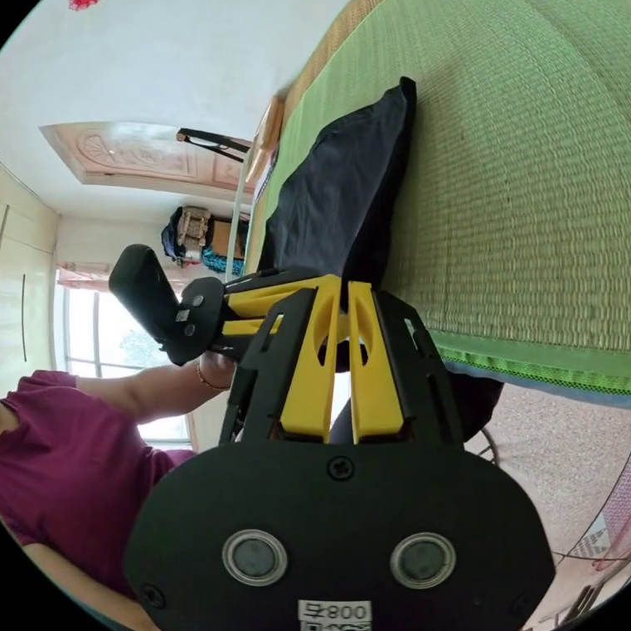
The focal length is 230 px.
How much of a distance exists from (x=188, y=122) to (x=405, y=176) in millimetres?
1853

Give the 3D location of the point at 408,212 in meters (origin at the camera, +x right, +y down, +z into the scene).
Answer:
(0.116, -0.129, 0.259)

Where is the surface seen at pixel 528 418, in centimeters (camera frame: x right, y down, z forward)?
(71.6, 38.9, 54.6)

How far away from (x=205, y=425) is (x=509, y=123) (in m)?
4.931

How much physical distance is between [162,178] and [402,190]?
3104 millimetres

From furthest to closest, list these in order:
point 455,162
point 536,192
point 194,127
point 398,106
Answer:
point 194,127
point 398,106
point 455,162
point 536,192

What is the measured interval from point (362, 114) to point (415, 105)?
0.143 metres

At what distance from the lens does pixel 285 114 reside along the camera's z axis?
0.943 meters

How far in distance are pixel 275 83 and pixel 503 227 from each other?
1493 mm

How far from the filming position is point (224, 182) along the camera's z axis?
2.359 m

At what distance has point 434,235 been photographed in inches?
8.76

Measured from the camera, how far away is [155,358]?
3.773 m

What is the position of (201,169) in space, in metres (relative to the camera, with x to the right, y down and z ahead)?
(-1.280, -1.511, 2.043)

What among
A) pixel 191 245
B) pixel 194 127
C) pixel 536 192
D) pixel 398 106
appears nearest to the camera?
pixel 536 192

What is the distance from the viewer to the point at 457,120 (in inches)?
6.88

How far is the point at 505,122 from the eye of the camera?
0.404 ft

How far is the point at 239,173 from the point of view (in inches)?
84.84

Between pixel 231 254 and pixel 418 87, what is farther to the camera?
pixel 231 254

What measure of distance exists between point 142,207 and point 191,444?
166.38 inches

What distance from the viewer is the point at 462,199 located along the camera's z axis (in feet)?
0.613

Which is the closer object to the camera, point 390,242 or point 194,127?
point 390,242

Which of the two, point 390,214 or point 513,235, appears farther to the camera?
point 390,214

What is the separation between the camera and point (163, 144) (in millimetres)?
1525
